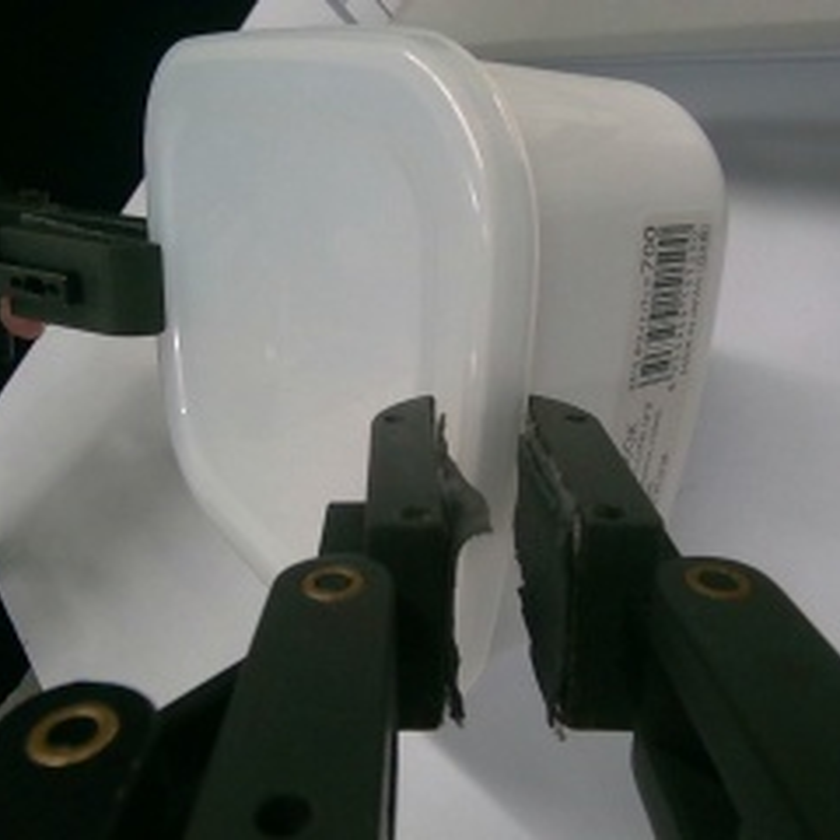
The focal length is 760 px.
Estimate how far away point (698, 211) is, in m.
0.135
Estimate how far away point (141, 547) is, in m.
0.310
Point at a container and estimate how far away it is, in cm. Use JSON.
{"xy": [435, 218], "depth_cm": 10.5}
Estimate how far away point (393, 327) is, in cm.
12.6
